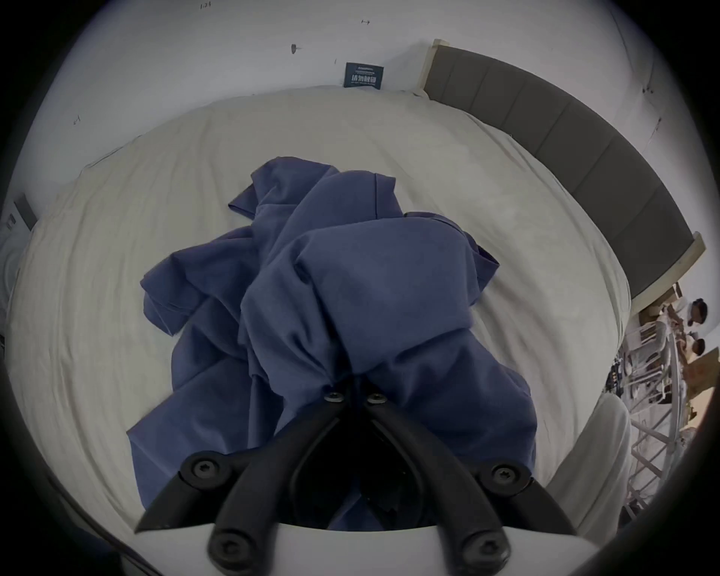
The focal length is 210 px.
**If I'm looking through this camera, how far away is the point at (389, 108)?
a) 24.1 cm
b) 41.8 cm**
b

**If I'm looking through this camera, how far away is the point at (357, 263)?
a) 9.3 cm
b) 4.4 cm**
a

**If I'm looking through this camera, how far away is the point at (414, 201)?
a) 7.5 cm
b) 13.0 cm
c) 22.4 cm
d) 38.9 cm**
c

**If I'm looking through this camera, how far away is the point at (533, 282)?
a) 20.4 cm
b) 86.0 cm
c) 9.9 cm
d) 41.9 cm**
a

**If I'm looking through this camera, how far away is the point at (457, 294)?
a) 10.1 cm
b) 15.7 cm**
a

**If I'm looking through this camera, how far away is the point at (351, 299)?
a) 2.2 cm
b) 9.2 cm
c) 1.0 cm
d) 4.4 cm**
b

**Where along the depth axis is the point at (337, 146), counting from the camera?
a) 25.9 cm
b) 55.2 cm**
a

